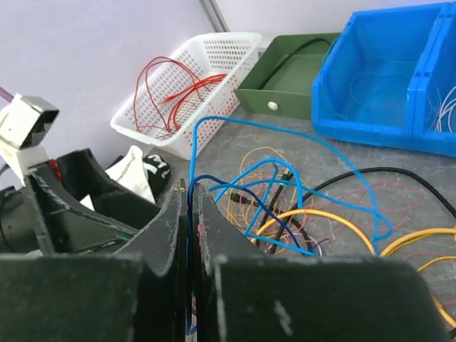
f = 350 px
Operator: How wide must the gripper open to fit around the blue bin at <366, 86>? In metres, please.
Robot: 0.153
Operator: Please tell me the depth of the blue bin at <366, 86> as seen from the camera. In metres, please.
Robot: 0.654
